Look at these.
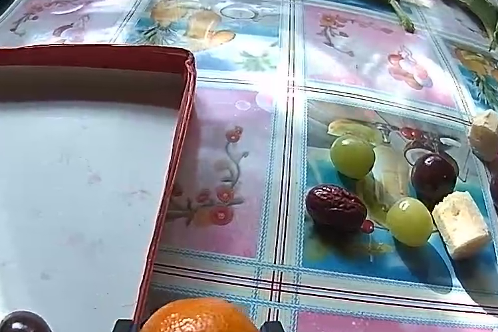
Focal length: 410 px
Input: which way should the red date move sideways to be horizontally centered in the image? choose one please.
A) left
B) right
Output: A
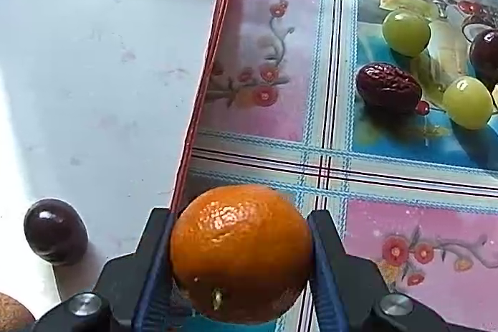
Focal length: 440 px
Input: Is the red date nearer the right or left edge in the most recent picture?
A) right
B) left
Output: A
